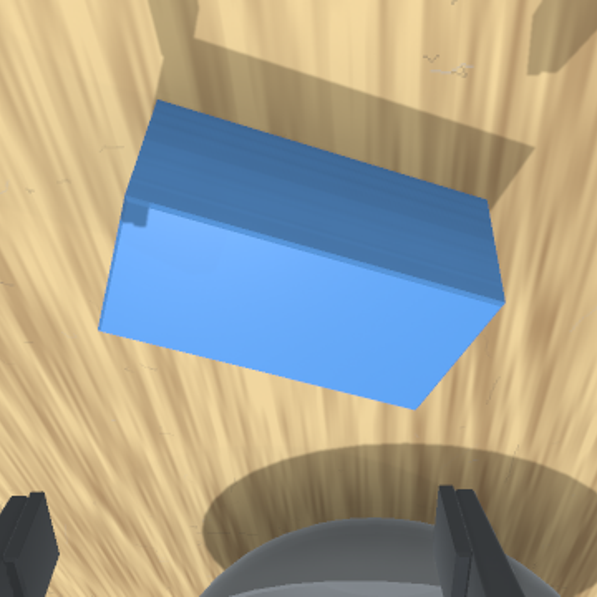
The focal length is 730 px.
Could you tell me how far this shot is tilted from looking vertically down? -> 47 deg
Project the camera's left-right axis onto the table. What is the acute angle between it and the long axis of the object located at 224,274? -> 19 deg
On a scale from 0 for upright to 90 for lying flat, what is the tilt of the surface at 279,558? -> 34 deg
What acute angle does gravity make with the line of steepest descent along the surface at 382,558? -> 30 deg
